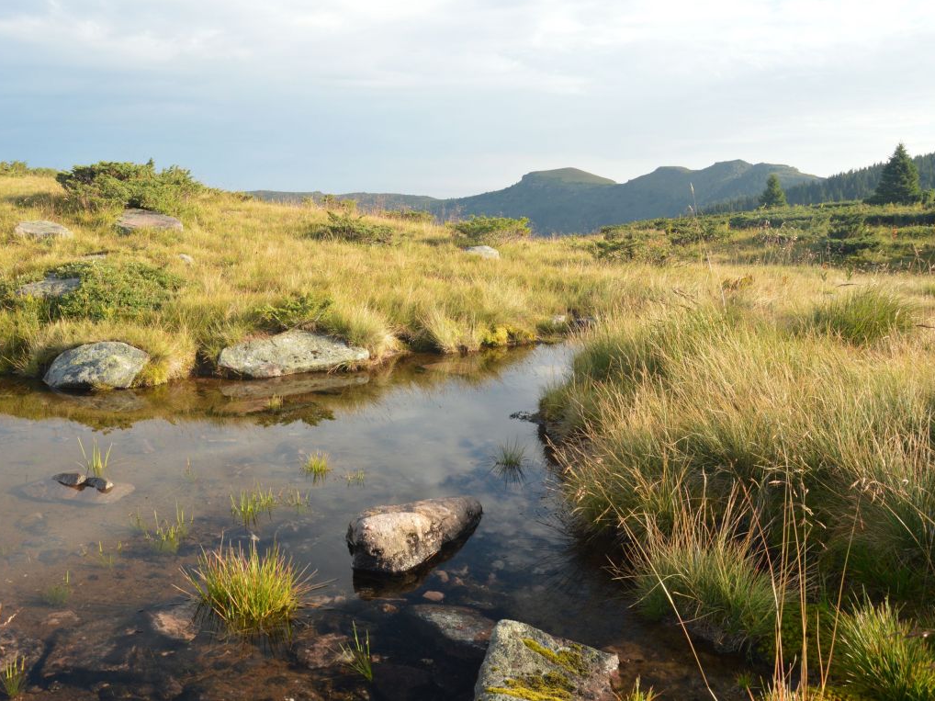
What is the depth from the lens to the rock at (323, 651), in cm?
359.2
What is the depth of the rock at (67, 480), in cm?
580.1
